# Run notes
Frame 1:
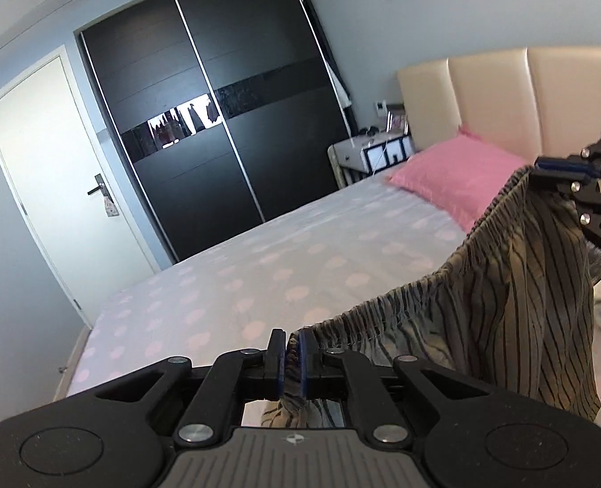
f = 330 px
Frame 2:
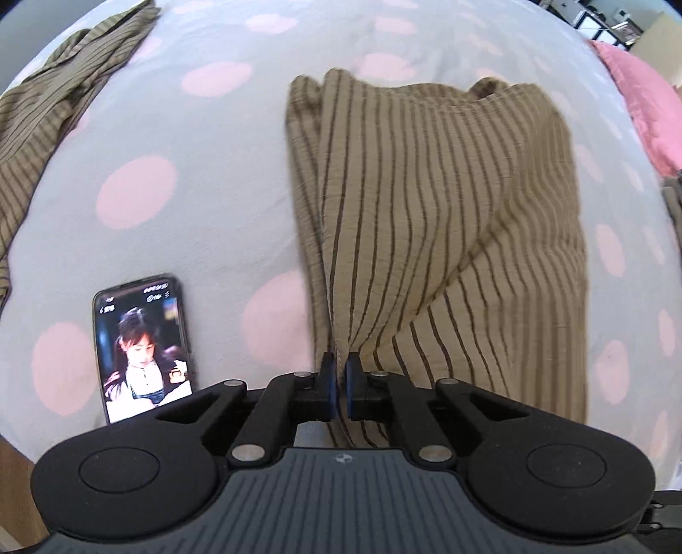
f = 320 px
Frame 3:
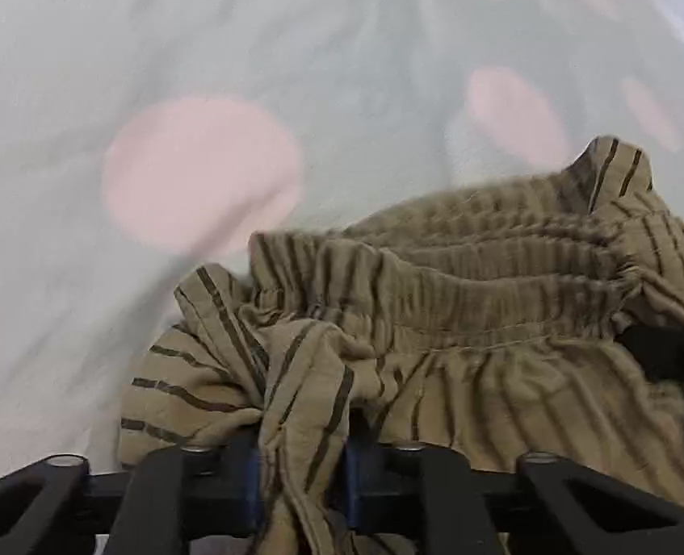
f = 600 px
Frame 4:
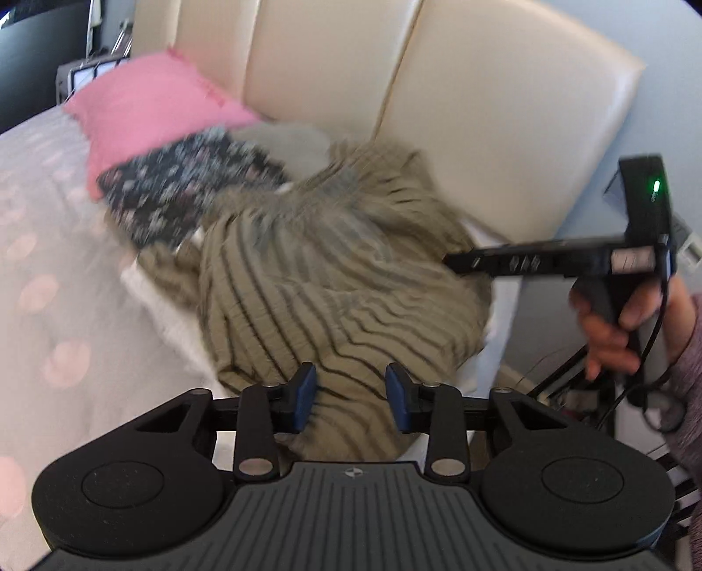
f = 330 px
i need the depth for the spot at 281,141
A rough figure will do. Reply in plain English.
2 feet.
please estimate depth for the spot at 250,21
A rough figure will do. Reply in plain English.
Approximately 2 feet.
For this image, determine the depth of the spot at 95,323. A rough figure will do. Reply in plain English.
Roughly 1 foot.
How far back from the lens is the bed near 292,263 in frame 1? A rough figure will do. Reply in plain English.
Around 4 feet.
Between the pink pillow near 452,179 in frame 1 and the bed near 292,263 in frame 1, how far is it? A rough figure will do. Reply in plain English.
About 2 feet.
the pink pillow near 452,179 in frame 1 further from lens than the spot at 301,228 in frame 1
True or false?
false
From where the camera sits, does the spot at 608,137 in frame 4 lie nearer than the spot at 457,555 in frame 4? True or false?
false
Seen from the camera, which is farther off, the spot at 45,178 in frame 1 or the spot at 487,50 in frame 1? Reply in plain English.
That would be the spot at 45,178 in frame 1.
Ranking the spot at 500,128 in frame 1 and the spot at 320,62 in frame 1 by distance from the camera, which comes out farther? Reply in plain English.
The spot at 320,62 in frame 1, I'd say.
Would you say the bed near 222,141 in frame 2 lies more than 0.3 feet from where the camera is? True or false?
true
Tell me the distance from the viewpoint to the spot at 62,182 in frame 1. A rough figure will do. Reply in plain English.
I'd estimate 7 feet.
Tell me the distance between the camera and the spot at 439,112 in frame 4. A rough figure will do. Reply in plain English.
It's roughly 2 feet from the lens.
